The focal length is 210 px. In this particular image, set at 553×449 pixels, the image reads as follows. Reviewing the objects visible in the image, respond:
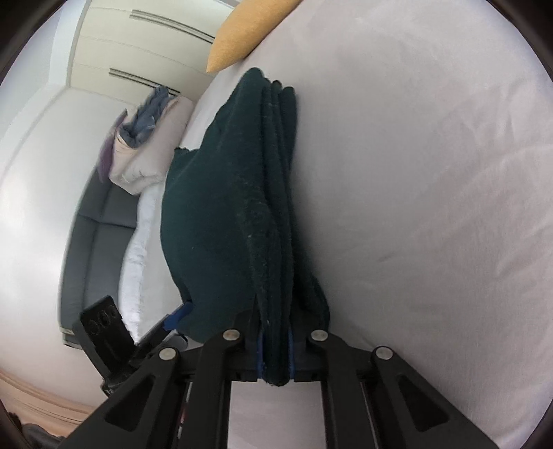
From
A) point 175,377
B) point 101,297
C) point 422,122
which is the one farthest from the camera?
point 101,297

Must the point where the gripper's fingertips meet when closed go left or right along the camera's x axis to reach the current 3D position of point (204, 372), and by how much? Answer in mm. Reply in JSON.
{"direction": "left", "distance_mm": 25}

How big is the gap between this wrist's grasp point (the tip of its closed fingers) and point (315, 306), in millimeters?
30

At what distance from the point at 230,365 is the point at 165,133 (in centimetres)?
140.3

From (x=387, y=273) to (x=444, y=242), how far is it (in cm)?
2.9

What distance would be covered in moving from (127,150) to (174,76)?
4.769 ft

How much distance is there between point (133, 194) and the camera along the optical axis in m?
1.400

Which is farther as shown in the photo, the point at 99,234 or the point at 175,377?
the point at 99,234

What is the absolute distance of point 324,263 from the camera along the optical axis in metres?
0.116

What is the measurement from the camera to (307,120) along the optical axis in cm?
15.7

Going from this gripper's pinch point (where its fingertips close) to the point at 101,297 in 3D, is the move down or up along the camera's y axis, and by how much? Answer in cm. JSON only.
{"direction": "down", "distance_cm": 38.6}

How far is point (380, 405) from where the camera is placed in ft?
0.155

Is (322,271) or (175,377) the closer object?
(175,377)

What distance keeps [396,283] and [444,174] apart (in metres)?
0.053

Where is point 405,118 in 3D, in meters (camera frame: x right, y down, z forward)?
(0.069, -0.065, 0.087)

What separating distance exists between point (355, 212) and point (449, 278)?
5.9cm

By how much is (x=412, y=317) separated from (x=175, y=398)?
93mm

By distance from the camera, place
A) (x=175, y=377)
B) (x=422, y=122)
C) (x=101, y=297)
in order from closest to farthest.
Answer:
(x=175, y=377), (x=422, y=122), (x=101, y=297)

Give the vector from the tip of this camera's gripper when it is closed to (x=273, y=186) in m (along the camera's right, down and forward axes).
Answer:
(-0.004, -0.069, 0.002)

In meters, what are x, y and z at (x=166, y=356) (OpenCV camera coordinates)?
(-0.041, 0.043, 0.061)

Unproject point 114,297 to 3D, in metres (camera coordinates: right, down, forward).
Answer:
(-1.177, 0.422, 1.156)

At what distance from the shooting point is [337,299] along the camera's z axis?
0.104 meters

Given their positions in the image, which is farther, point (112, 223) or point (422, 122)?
point (112, 223)

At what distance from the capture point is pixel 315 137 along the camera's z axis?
145 mm

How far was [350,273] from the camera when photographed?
10.1 centimetres

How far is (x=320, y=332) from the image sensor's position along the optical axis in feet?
0.259

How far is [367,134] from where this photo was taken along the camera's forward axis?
107 mm
